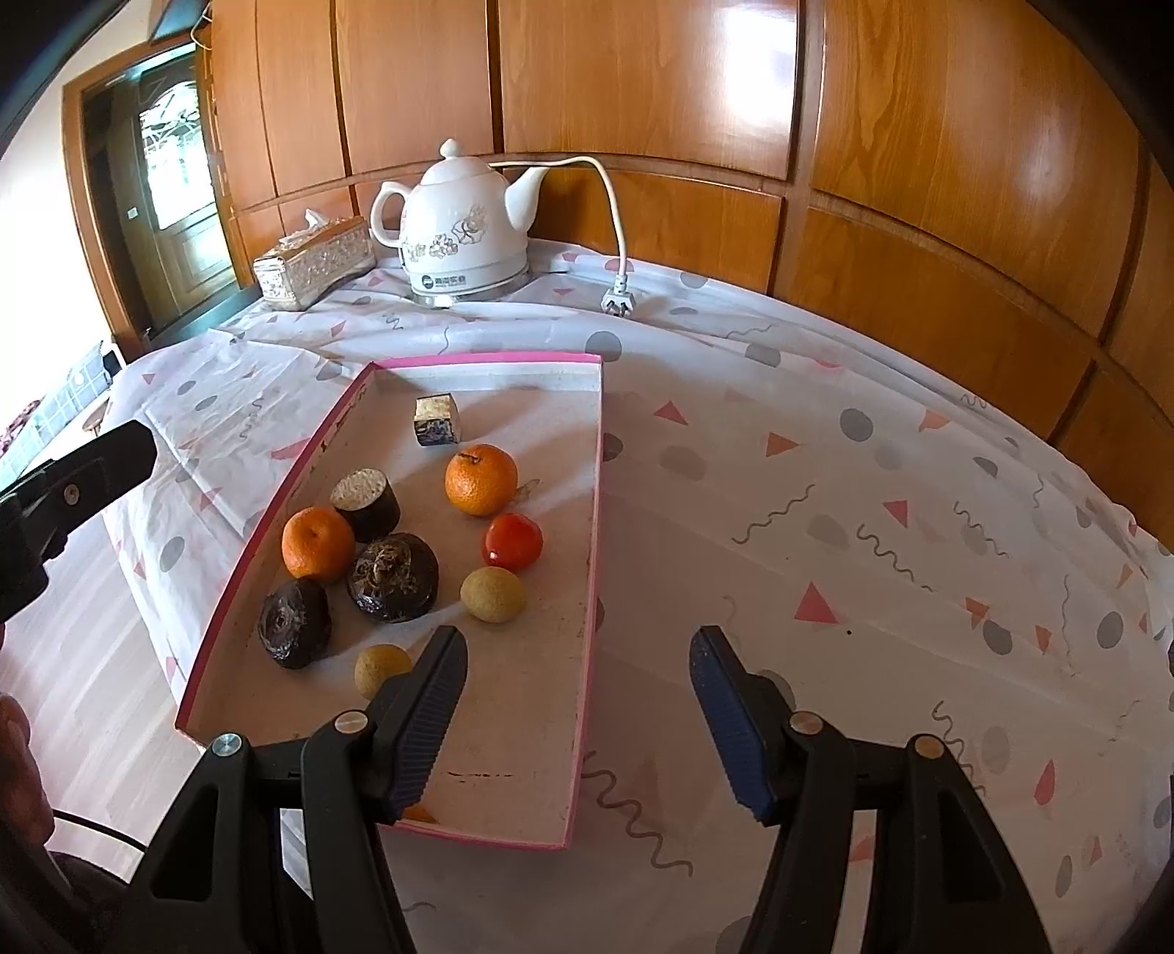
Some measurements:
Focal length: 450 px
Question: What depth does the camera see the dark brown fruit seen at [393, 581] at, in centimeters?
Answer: 19.0 centimeters or so.

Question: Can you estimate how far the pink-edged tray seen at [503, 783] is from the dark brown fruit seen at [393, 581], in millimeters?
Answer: It's about 100 millimeters.

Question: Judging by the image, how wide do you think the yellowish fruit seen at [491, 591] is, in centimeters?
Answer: About 2.7 centimeters across.

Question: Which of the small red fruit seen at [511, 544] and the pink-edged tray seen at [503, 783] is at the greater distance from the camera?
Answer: The small red fruit sits farther back.

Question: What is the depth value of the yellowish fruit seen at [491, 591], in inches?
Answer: Maybe 7.6 inches.

